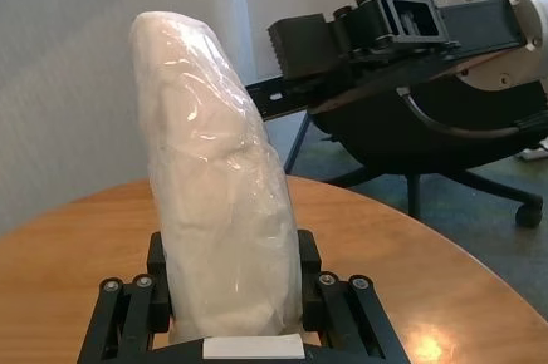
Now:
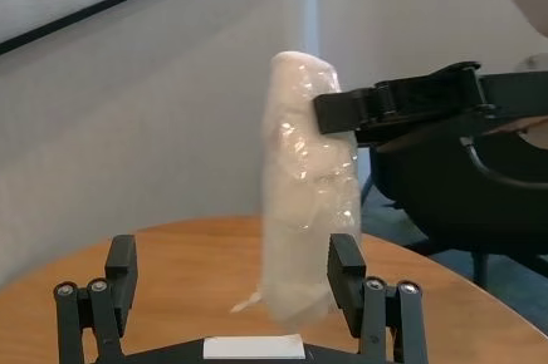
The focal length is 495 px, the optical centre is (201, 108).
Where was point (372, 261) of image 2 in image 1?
[306, 206]
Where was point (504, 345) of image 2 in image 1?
[435, 271]
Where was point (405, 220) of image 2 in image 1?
[342, 151]
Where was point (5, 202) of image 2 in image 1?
out of view
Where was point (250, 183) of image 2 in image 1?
hidden
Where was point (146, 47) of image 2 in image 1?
[59, 6]
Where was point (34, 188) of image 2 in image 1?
out of view
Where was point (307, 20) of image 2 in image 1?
out of view
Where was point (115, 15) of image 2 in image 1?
out of view
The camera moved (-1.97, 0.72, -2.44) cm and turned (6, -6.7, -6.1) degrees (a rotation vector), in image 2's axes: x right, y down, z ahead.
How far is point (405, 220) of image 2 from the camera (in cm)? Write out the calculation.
In image 1: (342, 151)
Lens distortion: small
Without the rotation = (342, 151) rotated by (-6, 6.7, 6.1) degrees = (401, 226)
Shift in y = 226 - 220 = 6 px, too small to triangulate
Depth by eye ≈ 161.8 cm
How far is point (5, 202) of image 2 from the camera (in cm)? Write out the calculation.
In image 1: out of view, so can't triangulate
Depth by eye ≈ 54.2 cm
